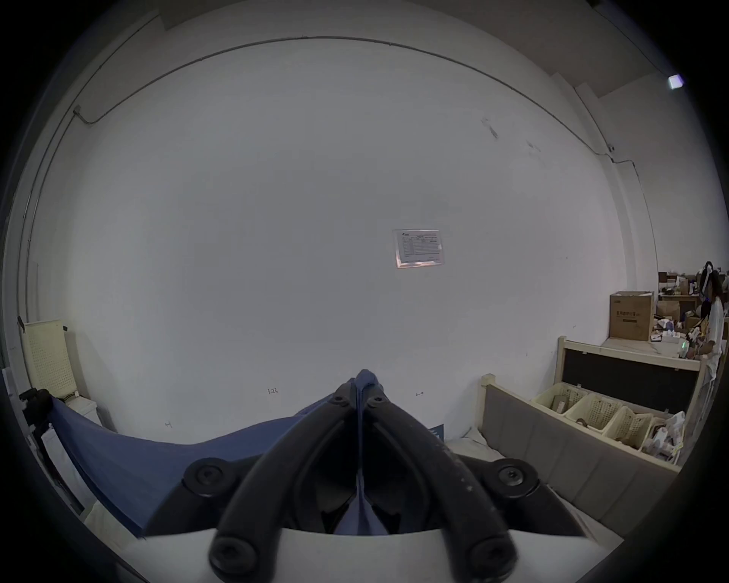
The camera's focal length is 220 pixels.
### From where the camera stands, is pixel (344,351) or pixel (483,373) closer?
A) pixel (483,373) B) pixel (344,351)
B

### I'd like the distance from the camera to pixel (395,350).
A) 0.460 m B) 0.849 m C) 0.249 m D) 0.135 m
B

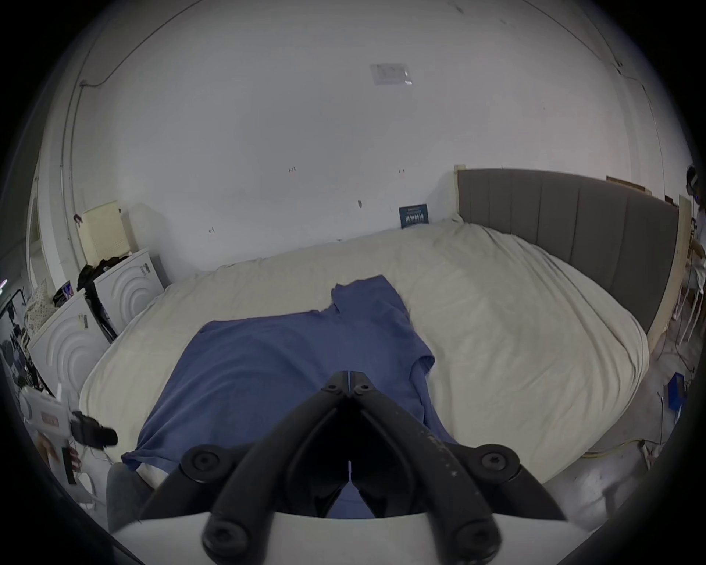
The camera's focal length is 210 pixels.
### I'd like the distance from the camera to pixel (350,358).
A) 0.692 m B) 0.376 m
B

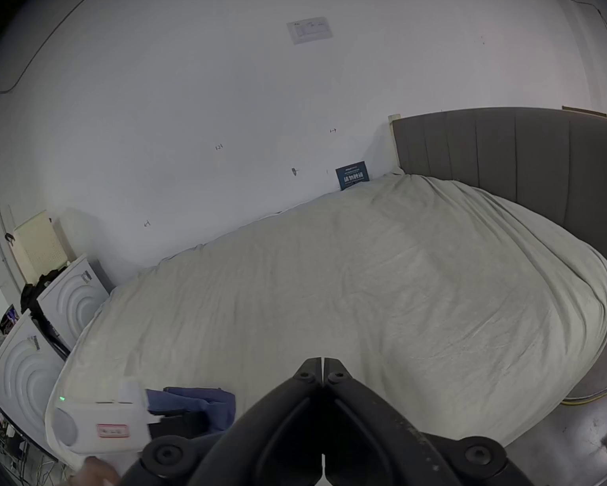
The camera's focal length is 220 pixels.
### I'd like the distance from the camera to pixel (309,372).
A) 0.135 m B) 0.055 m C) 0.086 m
C

